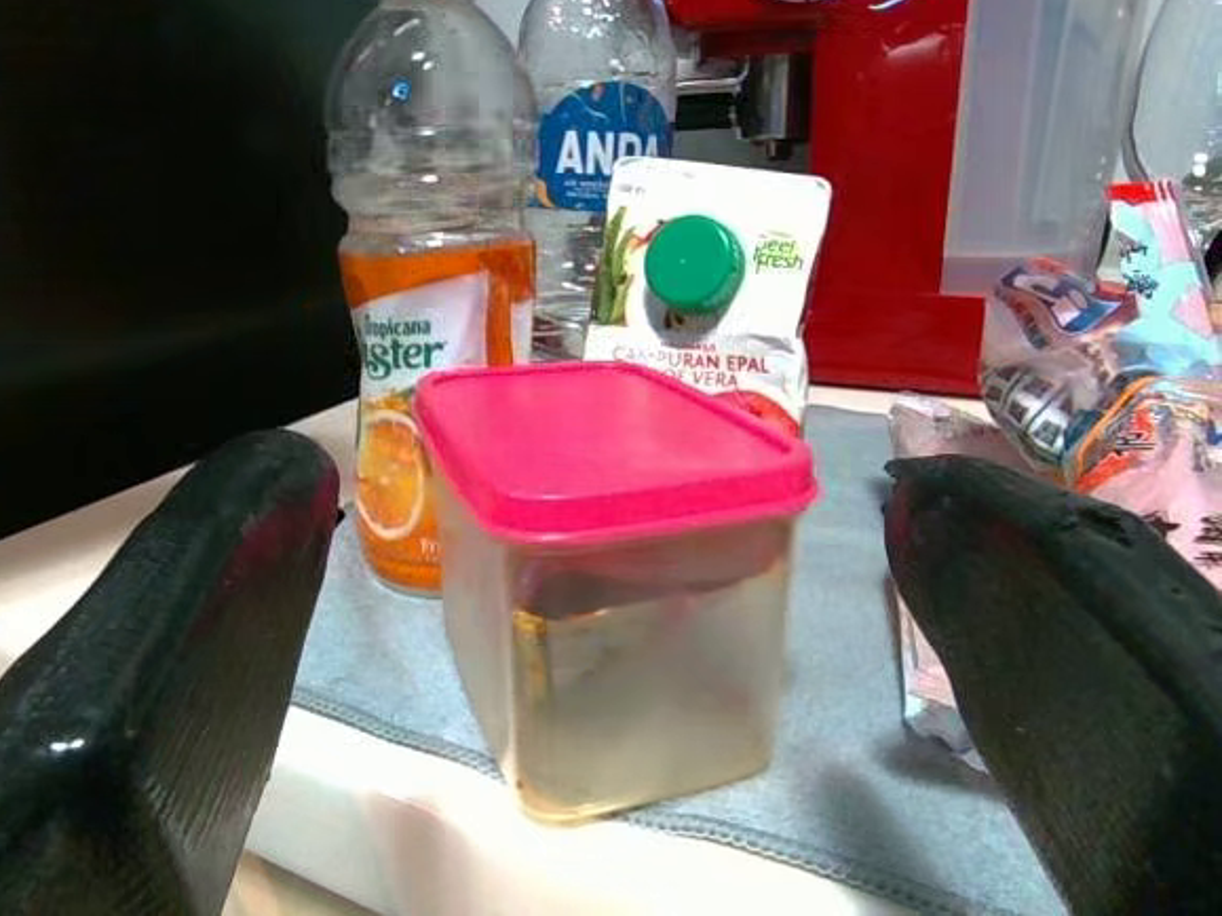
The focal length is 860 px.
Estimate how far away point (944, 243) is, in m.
0.42
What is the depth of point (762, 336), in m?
0.26
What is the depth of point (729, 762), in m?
0.17
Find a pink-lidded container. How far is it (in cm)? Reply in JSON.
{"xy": [611, 589], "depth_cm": 15.7}
